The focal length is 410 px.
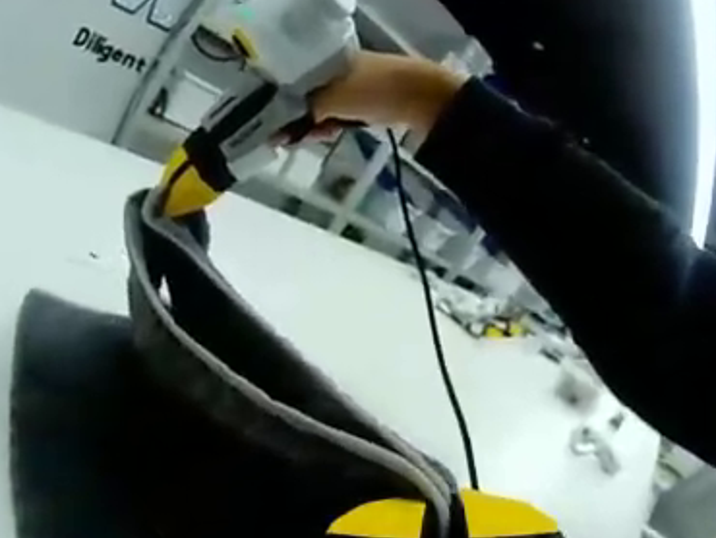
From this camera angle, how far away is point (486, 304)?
1.386m

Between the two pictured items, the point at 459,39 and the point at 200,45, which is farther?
the point at 459,39

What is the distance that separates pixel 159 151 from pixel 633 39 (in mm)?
3062

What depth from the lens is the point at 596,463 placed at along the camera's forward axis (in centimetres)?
63.8

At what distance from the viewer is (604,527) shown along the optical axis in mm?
410

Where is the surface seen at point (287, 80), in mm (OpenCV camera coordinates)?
(-49, -118, 238)

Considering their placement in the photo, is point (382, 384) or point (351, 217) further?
point (351, 217)

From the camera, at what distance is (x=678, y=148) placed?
2.709 metres

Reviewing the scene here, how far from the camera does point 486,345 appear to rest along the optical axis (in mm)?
1104

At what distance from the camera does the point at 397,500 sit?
0.303ft

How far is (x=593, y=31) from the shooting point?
222.7 cm

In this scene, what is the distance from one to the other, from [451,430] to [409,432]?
8.8cm

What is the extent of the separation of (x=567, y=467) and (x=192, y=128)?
7.771 ft

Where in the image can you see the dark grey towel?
(182, 469)

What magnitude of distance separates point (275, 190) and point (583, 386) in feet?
8.088

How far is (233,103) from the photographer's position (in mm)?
273

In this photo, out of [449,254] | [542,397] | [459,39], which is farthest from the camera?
[449,254]

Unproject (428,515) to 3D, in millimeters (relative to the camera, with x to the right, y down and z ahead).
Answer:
(15, 60, 87)
